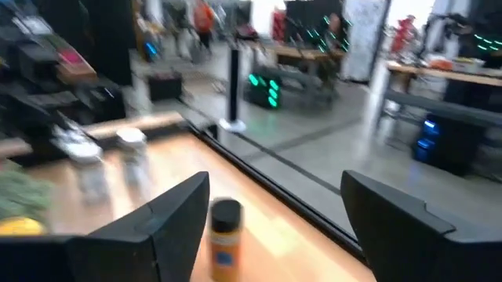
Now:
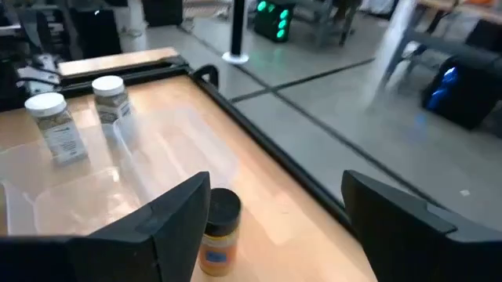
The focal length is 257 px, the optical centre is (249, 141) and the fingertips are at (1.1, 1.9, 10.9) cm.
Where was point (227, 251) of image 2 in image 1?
[232, 253]
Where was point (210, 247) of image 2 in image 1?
[218, 247]
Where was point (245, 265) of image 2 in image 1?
[249, 275]
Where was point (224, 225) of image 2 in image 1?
[227, 223]
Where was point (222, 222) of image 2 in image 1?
[225, 219]
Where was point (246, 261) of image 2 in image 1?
[250, 271]
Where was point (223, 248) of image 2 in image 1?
[229, 247]
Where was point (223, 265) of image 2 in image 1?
[230, 270]
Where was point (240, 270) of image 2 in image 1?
[244, 278]
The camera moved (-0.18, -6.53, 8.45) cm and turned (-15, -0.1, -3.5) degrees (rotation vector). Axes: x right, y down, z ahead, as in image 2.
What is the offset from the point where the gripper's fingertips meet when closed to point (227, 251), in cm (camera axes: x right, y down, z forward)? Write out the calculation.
In image 1: (232, 253)
Lens distortion: small
With the camera's turn undone = (232, 253) rotated by (15, 0.1, 3.5) degrees = (229, 179)
Disparity in y = 179 - 251 = -72 px
Pixels from centre = 179 - 141 = 38 px
Depth = (focal length · move down - pixels from centre · move ahead) / disparity = (257 · (-6.53) - 38 · 8.45) / (-72) = (-1678.21 - 321.1) / (-72) = -1999.31 / (-72) = 27.8 cm
Right of the camera = (x - centre x) · depth / focal length = (227 - 249) · 27.8 / 257 = -2.4 cm
Down from the camera = (y - centre y) · depth / focal length = (251 - 141) · 27.8 / 257 = 11.9 cm
From the fingertips = (right, down, depth) - fingertips = (-2.4, 11.9, 27.8) - (1.1, 1.9, 10.9) = (-3.5, 10.0, 16.9) cm
Between the fingers? no
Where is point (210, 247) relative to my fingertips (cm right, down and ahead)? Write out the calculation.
In image 1: (218, 247)
Lens distortion: small
With the camera's turn undone = (218, 247) rotated by (15, 0.1, 3.5) degrees = (217, 173)
Disparity in y = 173 - 247 = -74 px
Pixels from centre = 173 - 141 = 32 px
Depth = (focal length · move down - pixels from centre · move ahead) / disparity = (257 · (-6.53) - 32 · 8.45) / (-74) = (-1678.21 - 270.4) / (-74) = -1948.61 / (-74) = 26.3 cm
Right of the camera = (x - centre x) · depth / focal length = (210 - 249) · 26.3 / 257 = -4.0 cm
Down from the camera = (y - centre y) · depth / focal length = (247 - 141) · 26.3 / 257 = 10.8 cm
From the fingertips = (right, down, depth) - fingertips = (-4.0, 10.8, 26.3) - (1.1, 1.9, 10.9) = (-5.1, 8.9, 15.4) cm
Between the fingers? no
